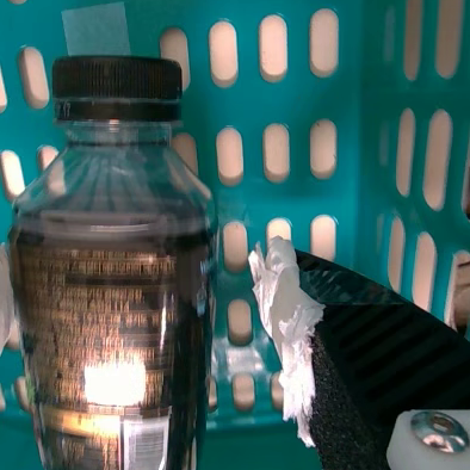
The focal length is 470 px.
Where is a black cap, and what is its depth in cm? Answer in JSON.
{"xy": [128, 88], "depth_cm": 13.1}
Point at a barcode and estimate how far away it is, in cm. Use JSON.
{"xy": [147, 437], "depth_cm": 15.1}
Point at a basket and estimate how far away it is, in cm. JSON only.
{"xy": [335, 100], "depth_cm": 17.6}
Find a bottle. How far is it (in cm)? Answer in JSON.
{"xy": [115, 228], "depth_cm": 13.1}
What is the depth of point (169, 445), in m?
0.155
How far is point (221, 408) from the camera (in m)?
0.230
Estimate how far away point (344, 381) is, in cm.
8.1
